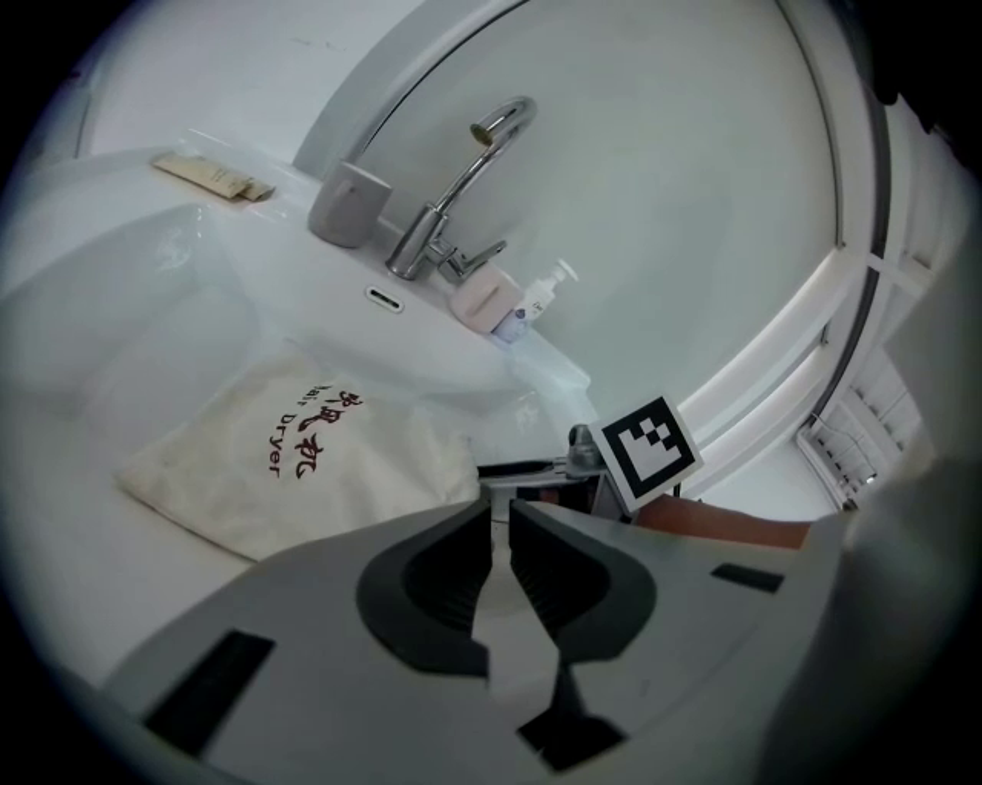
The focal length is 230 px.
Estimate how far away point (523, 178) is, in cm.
38.4
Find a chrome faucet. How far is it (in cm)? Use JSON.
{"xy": [424, 244], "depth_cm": 27.8}
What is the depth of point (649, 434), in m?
0.136
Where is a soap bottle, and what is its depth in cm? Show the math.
Position in the image: (485, 298)
Endpoints: (461, 321), (507, 276)
Size in the image = √((507 - 461)² + (321 - 276)²) = 64 px
Actual size ≈ 9.2 cm
Depth = focal length · actual size / size in the image = 230 · 9.2 / 64 = 33.1 cm
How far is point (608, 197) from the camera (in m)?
0.416
